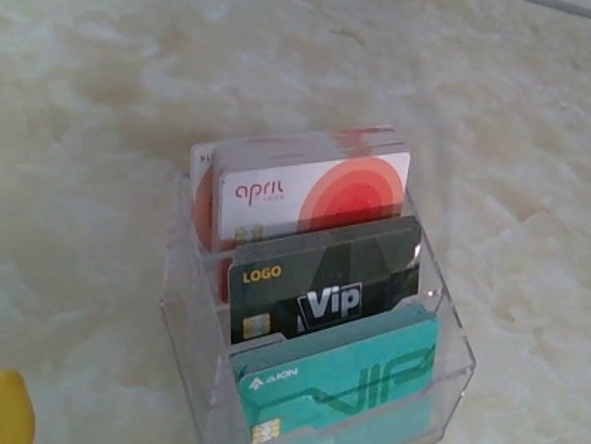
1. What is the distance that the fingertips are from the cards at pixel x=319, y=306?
0.138 meters
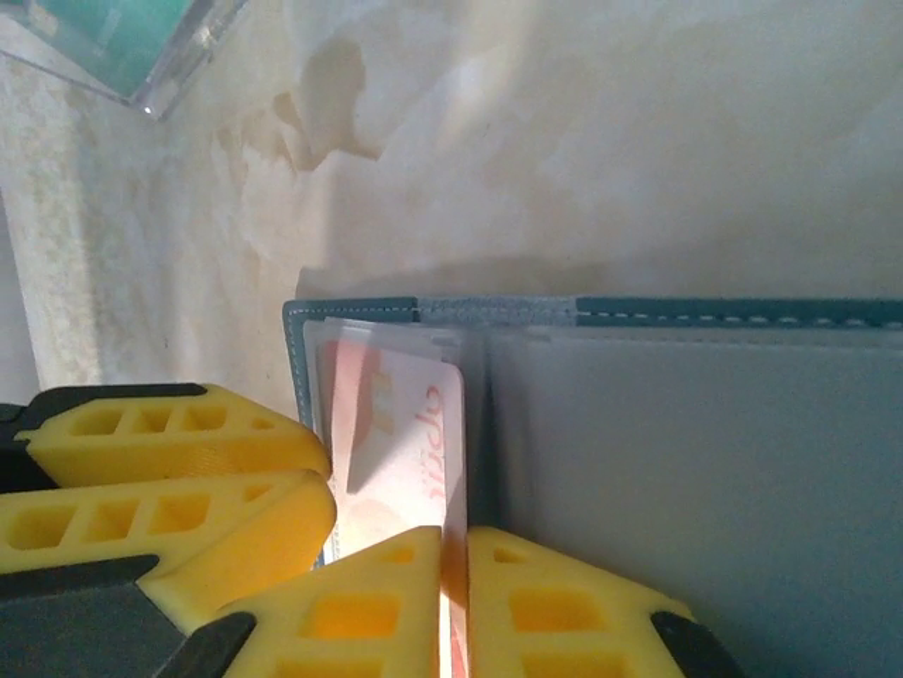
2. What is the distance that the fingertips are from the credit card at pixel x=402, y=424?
0.029 meters
